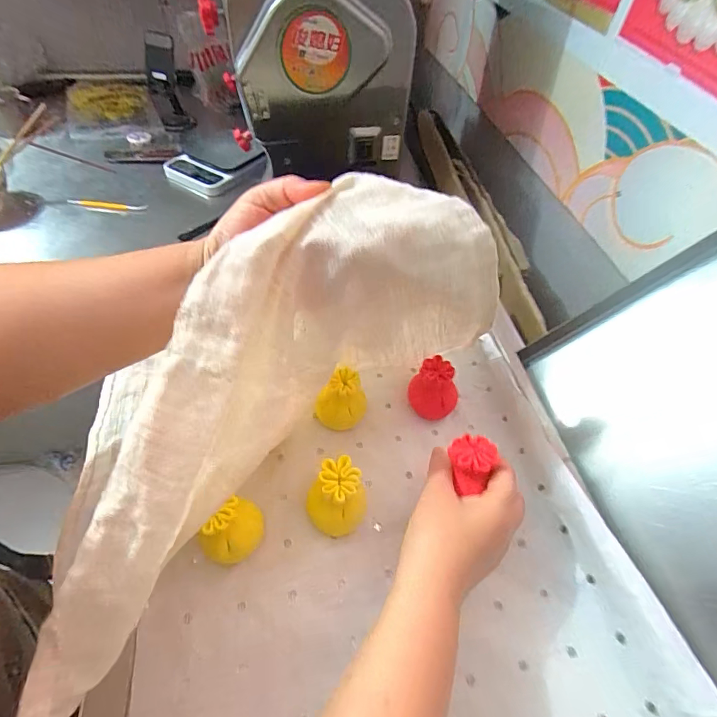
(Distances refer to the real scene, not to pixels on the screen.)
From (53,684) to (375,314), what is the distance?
11.50 inches

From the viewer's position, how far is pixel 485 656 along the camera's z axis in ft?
1.01

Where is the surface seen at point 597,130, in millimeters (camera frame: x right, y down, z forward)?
(349, -334, 608)

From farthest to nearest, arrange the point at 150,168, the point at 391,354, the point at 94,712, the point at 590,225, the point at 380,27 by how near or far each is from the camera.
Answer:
the point at 150,168, the point at 590,225, the point at 380,27, the point at 391,354, the point at 94,712

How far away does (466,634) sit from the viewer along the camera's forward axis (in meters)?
0.32

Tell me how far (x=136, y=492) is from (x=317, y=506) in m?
0.15

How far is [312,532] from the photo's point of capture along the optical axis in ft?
1.19

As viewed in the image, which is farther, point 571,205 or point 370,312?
point 571,205

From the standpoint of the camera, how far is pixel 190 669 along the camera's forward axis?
0.30m

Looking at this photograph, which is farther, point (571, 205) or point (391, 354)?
point (571, 205)

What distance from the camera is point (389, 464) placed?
1.329 ft

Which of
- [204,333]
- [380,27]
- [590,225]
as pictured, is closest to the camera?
[204,333]

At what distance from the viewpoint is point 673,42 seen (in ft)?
1.57

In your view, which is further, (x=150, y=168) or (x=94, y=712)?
(x=150, y=168)

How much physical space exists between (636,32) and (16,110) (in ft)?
3.86

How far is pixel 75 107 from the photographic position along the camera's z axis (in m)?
1.02

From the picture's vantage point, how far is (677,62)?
478 millimetres

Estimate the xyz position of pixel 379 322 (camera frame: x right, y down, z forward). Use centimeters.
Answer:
(1.8, -3.0, 35.0)

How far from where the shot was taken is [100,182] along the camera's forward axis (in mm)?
829

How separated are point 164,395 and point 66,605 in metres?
0.11

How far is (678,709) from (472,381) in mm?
299

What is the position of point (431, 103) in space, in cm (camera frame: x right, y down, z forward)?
(18.5, -64.5, 105.2)

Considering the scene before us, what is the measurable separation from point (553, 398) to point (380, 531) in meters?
0.37
